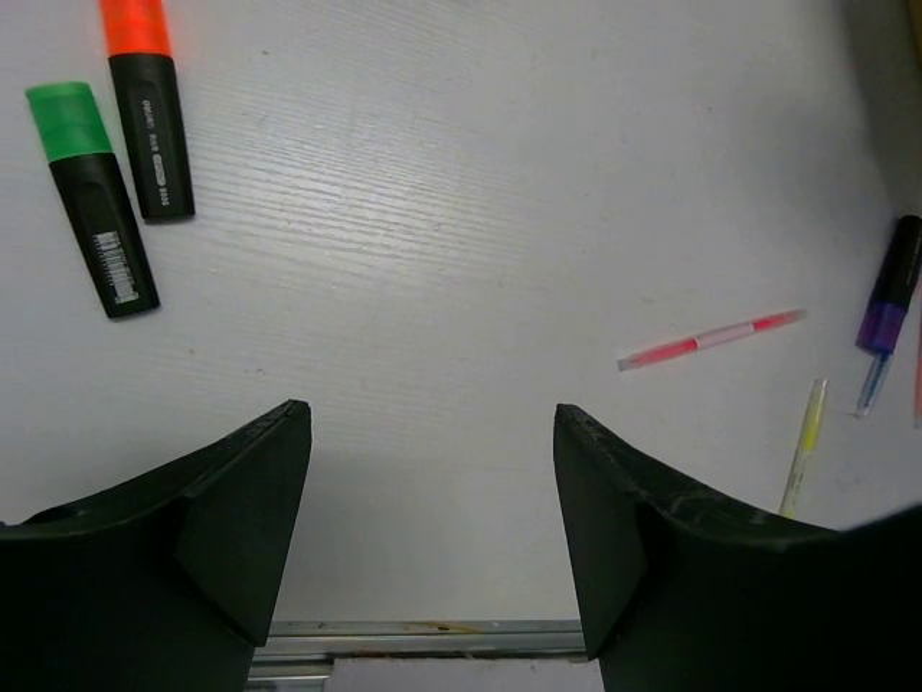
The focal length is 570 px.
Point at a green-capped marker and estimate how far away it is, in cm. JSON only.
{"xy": [72, 130], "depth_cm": 24.9}
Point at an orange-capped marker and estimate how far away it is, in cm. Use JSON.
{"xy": [141, 65], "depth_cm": 25.5}
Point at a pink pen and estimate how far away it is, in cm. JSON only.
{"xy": [725, 335], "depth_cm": 38.2}
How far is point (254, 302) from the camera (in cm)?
29.0
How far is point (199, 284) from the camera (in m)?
0.281
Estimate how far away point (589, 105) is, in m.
0.343
